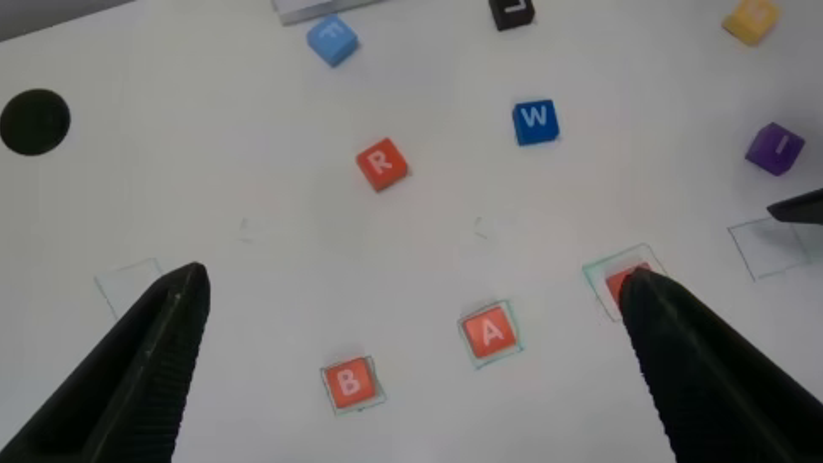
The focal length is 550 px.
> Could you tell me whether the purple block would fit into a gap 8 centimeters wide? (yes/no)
yes
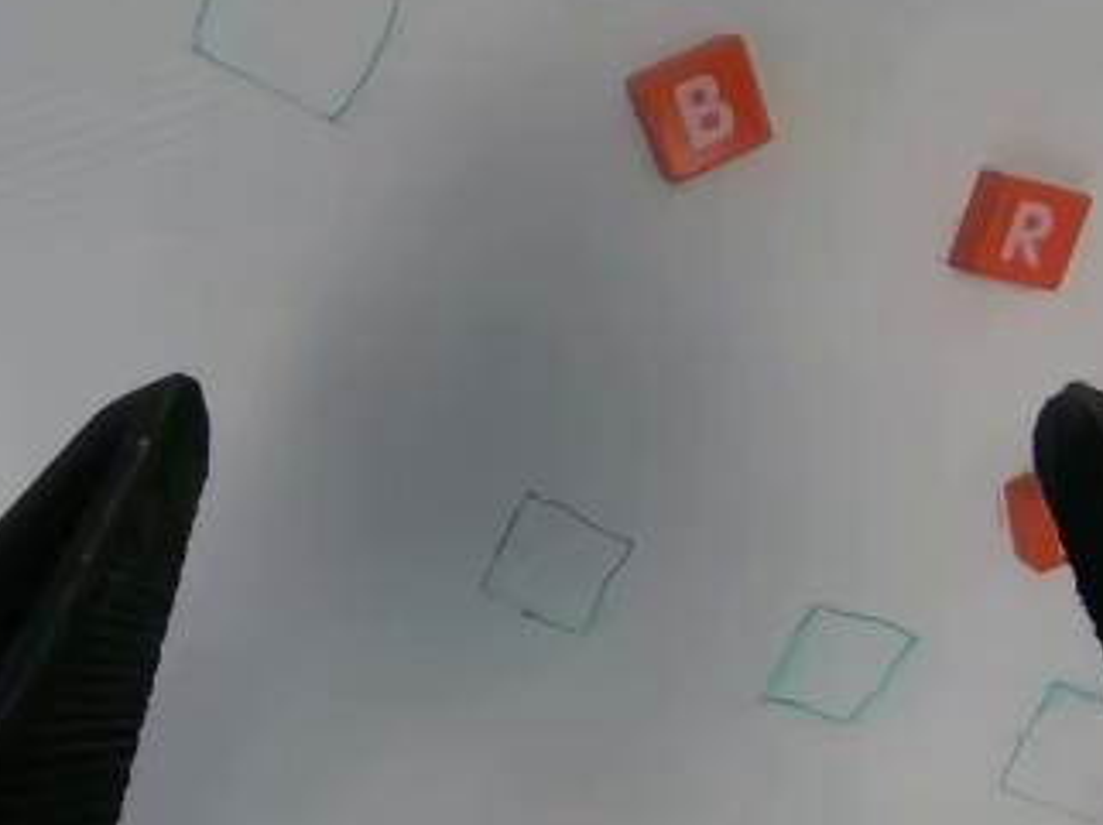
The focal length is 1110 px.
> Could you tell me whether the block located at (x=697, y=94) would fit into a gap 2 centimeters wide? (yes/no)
no
